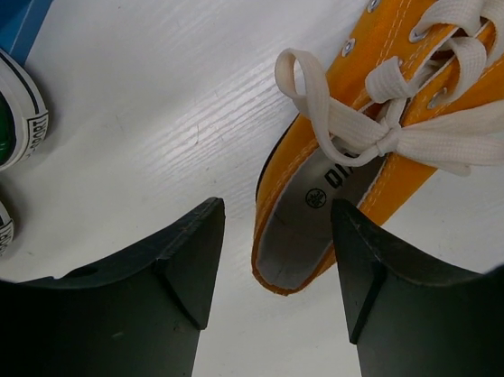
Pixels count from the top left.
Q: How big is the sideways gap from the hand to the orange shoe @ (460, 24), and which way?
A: Right: 0.058 meters.
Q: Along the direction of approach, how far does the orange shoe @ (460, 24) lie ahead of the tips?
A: Approximately 0.019 meters.
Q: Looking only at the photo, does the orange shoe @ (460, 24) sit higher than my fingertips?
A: Yes.
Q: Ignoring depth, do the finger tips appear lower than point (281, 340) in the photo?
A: No.
